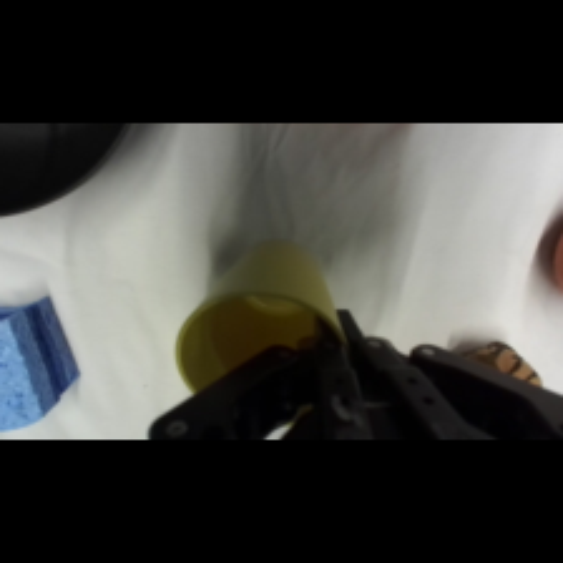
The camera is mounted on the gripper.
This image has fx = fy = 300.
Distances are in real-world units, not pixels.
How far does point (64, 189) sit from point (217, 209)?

88 millimetres

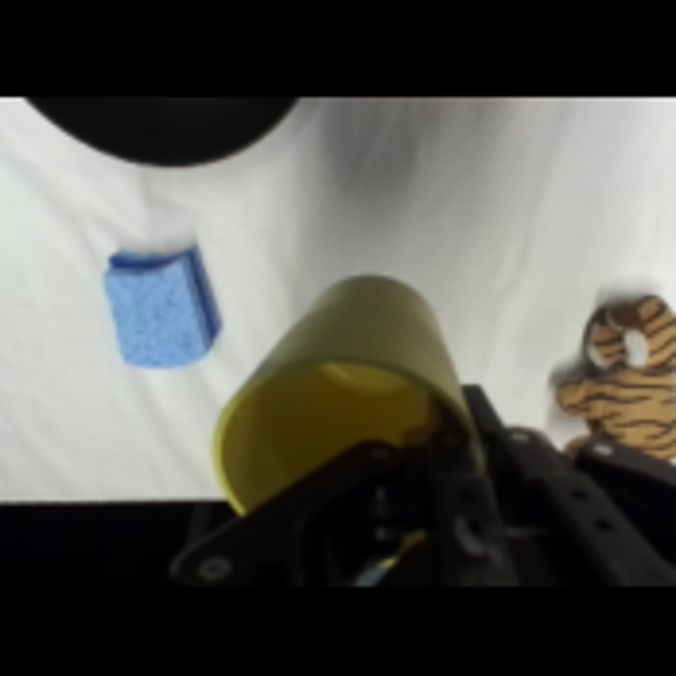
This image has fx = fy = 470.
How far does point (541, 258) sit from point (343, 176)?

161 millimetres

